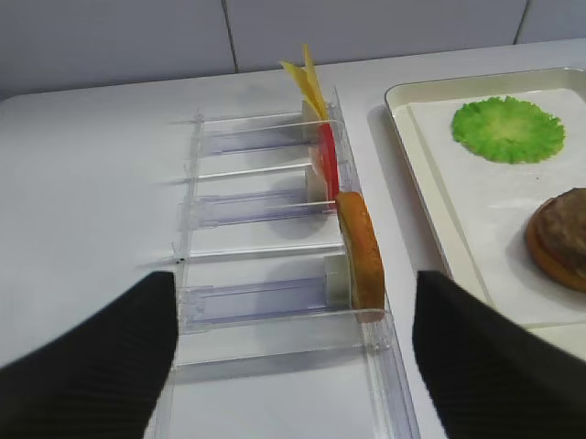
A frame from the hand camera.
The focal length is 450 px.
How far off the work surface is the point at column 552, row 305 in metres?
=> 0.000
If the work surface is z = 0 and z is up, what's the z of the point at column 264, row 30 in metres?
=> 0.057
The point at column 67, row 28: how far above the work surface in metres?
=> 0.088
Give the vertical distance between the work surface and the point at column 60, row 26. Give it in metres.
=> 0.092
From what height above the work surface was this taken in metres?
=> 0.338
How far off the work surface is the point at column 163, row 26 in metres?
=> 0.078
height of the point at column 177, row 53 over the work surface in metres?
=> 0.037
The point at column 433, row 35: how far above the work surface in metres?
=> 0.024
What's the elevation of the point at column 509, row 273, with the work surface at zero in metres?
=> 0.000
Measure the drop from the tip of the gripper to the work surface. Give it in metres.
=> 0.230
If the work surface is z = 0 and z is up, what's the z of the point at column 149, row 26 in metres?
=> 0.079
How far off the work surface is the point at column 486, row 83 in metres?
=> 0.017
